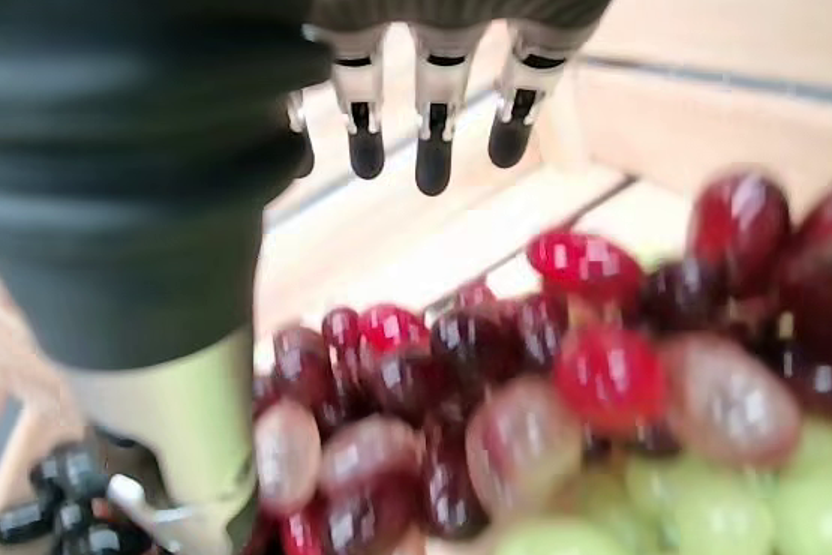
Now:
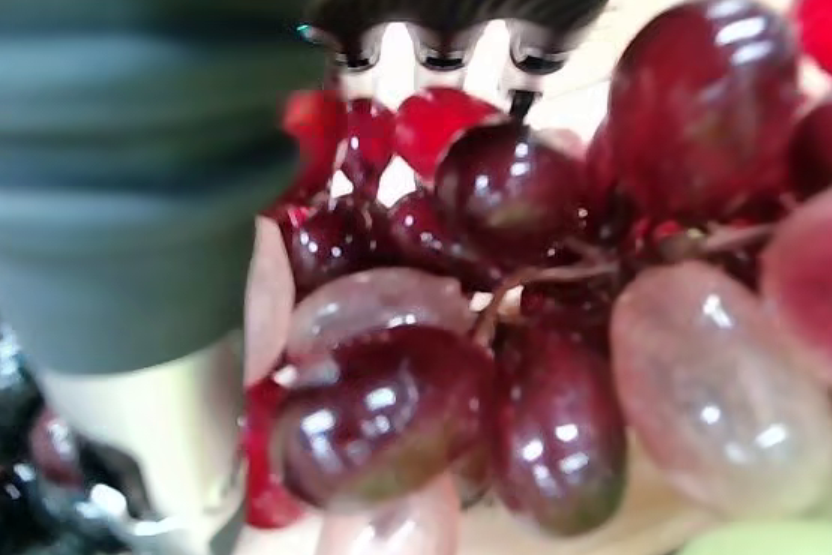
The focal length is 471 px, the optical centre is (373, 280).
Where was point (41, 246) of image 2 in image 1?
on the gripper
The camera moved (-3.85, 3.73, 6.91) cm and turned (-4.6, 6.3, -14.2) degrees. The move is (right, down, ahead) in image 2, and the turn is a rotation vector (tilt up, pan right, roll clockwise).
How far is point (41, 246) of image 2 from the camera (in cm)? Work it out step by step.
Match in image 1: it moves with the camera, so can't triangulate
Estimated depth: about 3.9 cm
